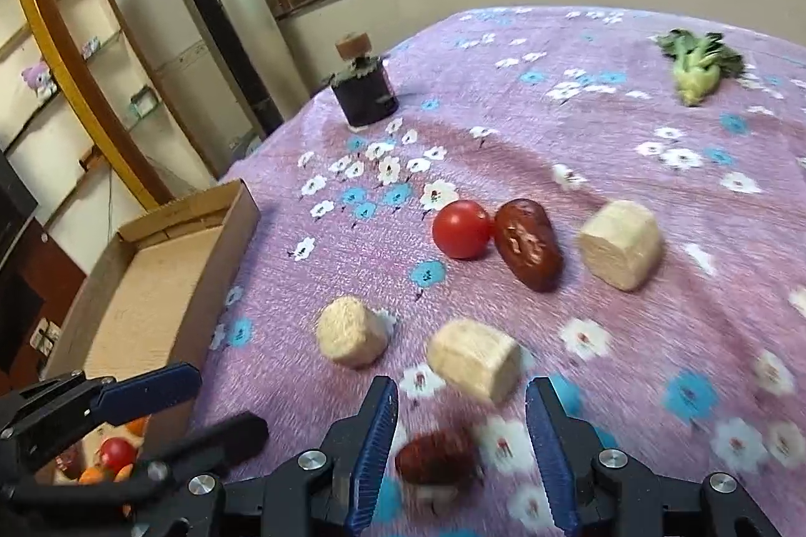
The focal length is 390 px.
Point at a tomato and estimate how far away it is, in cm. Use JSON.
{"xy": [461, 228], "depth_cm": 19.2}
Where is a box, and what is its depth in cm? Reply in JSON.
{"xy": [149, 306], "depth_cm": 25.6}
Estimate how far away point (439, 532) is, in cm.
12.6
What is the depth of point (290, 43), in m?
1.66
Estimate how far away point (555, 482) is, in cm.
7.9
